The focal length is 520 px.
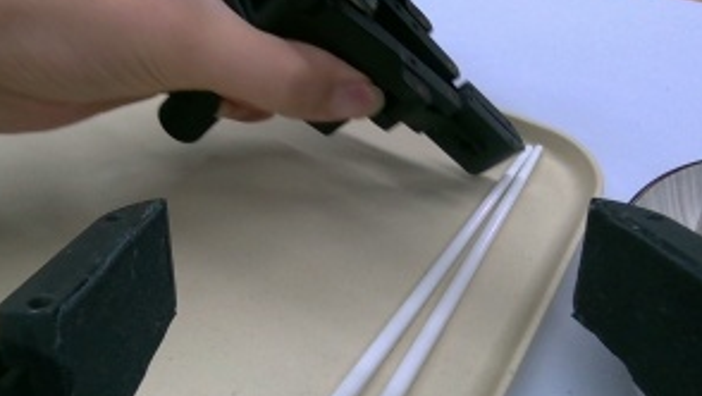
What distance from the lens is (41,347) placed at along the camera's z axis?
0.06 m

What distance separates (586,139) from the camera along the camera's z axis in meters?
0.26

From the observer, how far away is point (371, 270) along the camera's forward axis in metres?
0.20

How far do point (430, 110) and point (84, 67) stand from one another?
0.393 feet

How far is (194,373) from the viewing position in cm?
16.9

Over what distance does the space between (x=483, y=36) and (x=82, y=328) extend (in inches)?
12.58

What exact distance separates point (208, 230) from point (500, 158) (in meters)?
0.13

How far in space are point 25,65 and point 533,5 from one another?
33.2 centimetres

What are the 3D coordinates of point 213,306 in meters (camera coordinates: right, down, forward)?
(-0.050, 0.040, 0.188)

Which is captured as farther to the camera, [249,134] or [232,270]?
[249,134]

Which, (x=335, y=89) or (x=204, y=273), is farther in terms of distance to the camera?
(x=204, y=273)

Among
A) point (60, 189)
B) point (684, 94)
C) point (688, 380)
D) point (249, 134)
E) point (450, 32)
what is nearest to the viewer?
point (688, 380)

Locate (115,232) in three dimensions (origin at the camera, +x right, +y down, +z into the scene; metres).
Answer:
(-0.037, 0.006, 0.081)

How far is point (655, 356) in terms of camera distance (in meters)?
0.08

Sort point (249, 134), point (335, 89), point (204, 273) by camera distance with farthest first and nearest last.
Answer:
point (249, 134)
point (204, 273)
point (335, 89)

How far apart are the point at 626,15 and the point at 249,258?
1.039 feet

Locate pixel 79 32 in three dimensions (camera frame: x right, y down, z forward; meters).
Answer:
(-0.080, -0.049, 0.149)

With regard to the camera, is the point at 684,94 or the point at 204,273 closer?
the point at 204,273

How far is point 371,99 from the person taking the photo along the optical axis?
0.583 ft

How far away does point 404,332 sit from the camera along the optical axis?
7.13 inches

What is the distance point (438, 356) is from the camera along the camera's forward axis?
0.17 meters

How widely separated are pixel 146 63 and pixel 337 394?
0.12m

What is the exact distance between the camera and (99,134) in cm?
26.0
